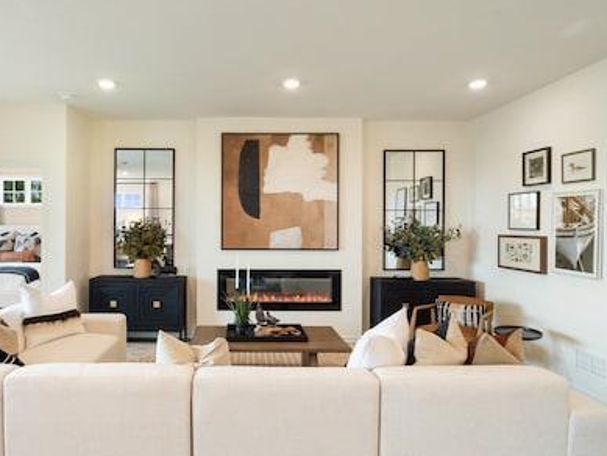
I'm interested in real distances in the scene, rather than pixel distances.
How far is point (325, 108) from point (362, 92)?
623 mm

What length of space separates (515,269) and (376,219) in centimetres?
159

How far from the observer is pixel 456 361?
2339mm

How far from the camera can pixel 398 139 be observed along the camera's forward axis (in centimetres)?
599

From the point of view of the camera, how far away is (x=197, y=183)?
543cm

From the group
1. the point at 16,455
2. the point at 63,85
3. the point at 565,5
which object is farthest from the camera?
the point at 63,85

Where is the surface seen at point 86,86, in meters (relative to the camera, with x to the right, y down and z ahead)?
(-1.99, -1.29, 4.14)

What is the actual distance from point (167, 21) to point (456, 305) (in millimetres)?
3576

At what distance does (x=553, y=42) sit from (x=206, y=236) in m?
3.62

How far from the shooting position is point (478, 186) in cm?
592

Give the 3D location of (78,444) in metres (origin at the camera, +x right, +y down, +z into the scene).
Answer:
(-0.97, 0.93, 1.92)

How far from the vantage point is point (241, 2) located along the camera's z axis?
268 cm

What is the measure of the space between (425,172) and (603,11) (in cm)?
302

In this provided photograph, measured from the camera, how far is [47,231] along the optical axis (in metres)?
4.70

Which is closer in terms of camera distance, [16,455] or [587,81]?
[16,455]

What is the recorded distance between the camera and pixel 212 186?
541 centimetres

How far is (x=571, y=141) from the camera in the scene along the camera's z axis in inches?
170

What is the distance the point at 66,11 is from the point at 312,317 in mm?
3997

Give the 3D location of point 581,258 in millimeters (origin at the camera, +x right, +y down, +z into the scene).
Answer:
(2176, 246, 4146)

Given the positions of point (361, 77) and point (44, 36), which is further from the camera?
point (361, 77)

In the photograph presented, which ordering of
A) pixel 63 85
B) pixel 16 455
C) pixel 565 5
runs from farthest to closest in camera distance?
pixel 63 85 > pixel 565 5 > pixel 16 455

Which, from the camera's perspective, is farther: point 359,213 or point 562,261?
point 359,213

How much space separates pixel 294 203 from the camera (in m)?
5.56
